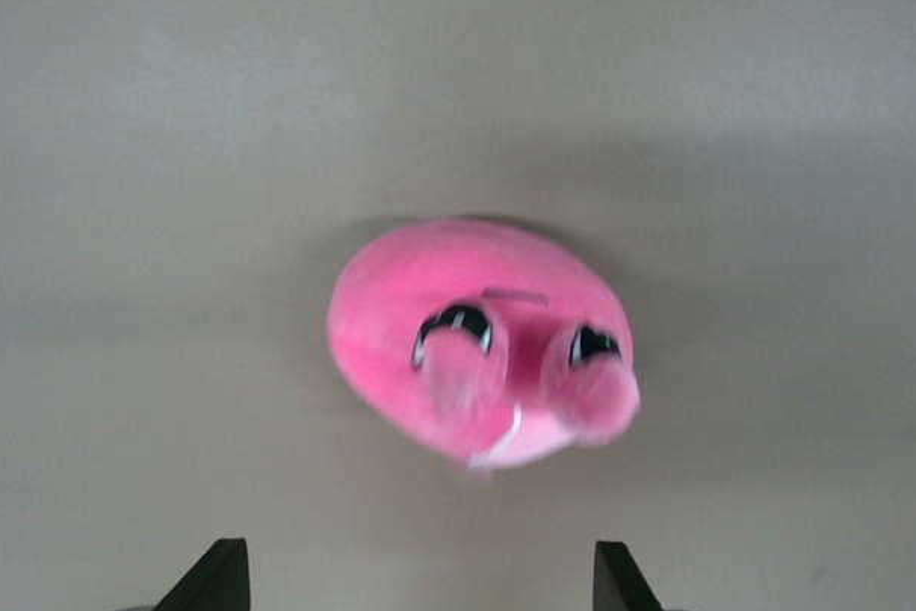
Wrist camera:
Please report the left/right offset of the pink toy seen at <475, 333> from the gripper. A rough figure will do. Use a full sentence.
In the left-right direction, the pink toy seen at <475, 333> is displaced from the claw by 2 centimeters to the right.
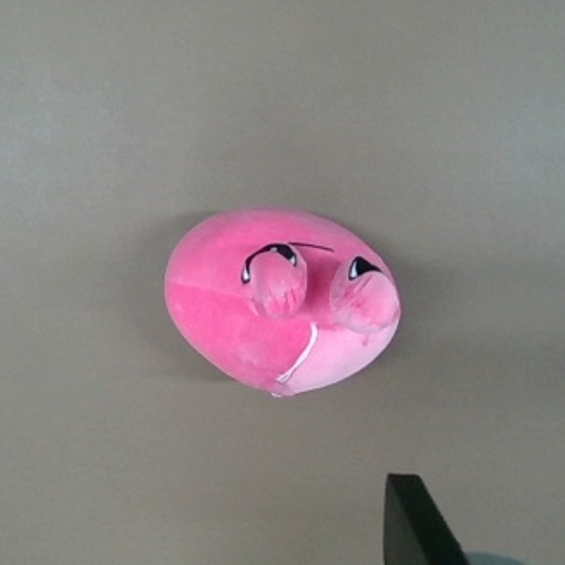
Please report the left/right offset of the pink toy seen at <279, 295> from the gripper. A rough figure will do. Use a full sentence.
In the left-right direction, the pink toy seen at <279, 295> is displaced from the claw by 4 centimeters to the right.
